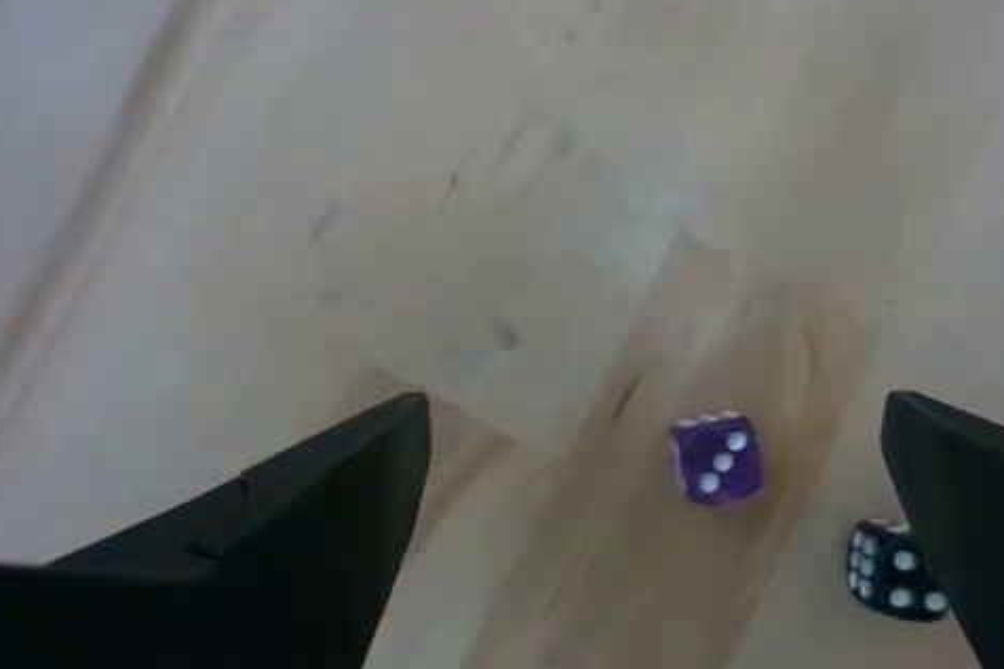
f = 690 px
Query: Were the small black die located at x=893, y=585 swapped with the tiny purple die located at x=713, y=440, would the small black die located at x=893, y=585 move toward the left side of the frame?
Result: yes
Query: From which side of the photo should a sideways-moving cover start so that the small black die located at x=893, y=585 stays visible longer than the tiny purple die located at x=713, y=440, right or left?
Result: left
